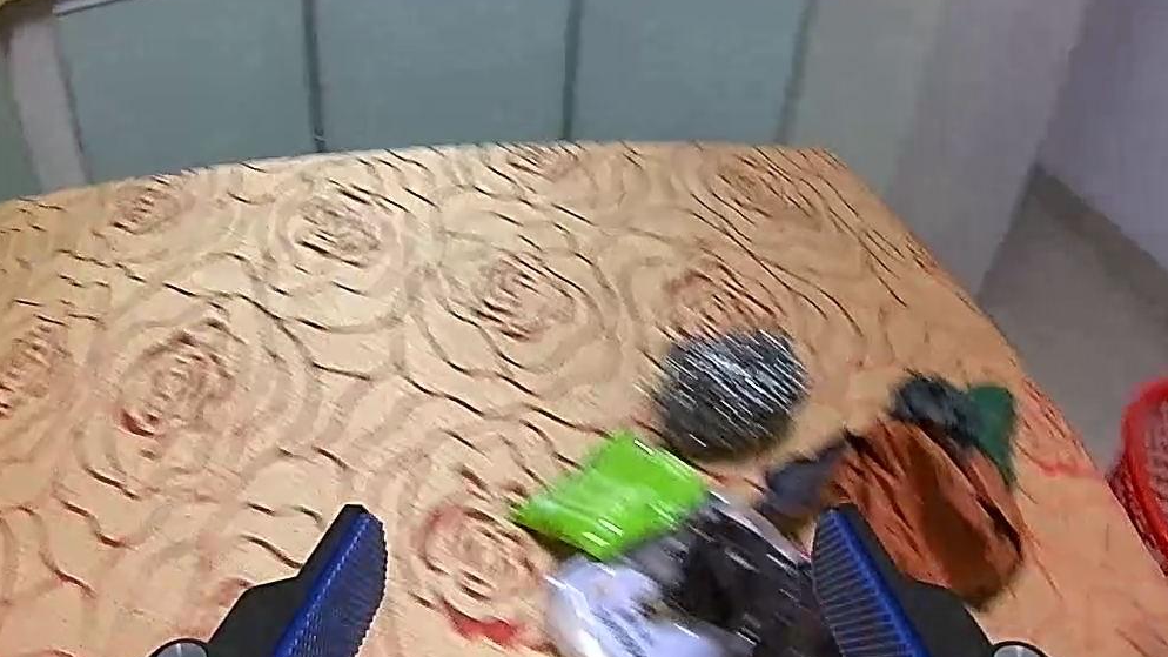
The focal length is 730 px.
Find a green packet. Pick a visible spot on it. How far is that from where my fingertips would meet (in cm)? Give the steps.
Where the fingertips would meet: pixel (592, 525), depth ≈ 13.1 cm
Green packet: pixel (613, 495), depth ≈ 22.8 cm
Forward = object depth - fingertip depth = 22.8 - 13.1 = 9.7 cm
Right of the fingertips ≈ 0.7 cm
Down from the fingertips ≈ 1.6 cm
Total distance = √(forward² + right² + down²) = √(9.7² + 0.7² + 1.6²) = 9.9 cm
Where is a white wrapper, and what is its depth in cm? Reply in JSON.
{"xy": [637, 629], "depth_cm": 19.7}
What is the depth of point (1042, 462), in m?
0.290
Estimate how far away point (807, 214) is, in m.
0.439
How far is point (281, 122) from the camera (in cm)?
90.1
